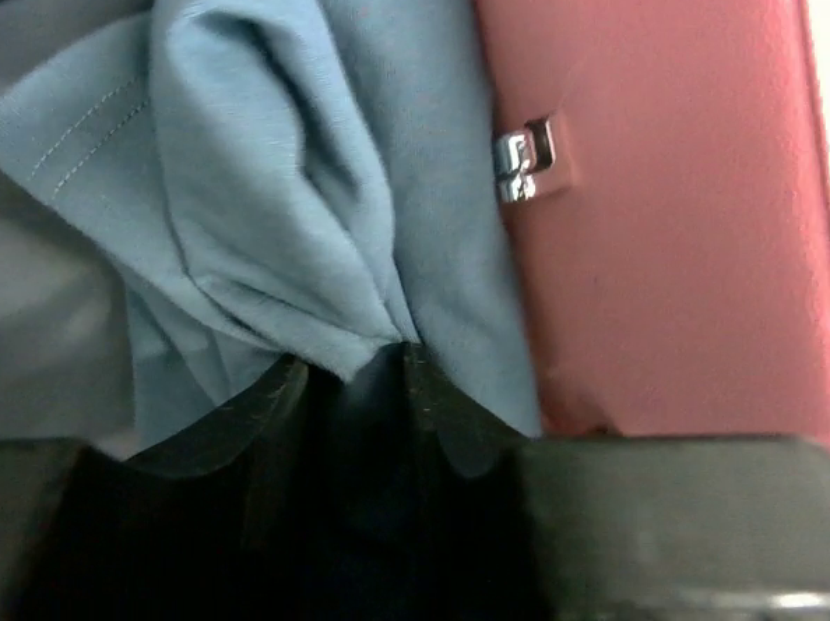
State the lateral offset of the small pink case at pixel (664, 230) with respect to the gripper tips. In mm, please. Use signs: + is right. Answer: +56
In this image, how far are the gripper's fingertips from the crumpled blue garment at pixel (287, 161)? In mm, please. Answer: 63
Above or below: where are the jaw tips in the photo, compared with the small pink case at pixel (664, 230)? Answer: below
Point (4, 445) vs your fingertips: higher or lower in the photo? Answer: lower
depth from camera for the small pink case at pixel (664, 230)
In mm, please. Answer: 99
